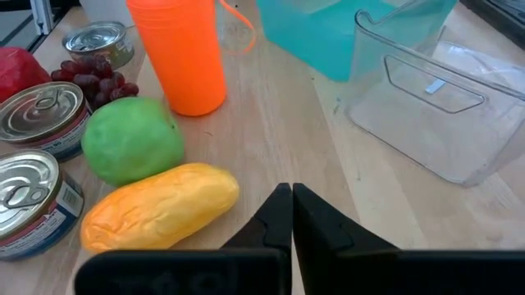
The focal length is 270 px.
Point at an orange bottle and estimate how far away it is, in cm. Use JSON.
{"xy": [174, 21], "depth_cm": 22.3}
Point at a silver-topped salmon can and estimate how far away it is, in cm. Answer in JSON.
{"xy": [41, 193], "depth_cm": 20.6}
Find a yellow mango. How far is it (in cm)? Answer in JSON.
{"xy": [165, 206], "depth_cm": 18.5}
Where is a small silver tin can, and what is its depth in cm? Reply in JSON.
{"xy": [44, 113], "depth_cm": 26.4}
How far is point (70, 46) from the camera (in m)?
0.360
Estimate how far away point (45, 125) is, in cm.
25.2
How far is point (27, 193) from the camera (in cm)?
20.7
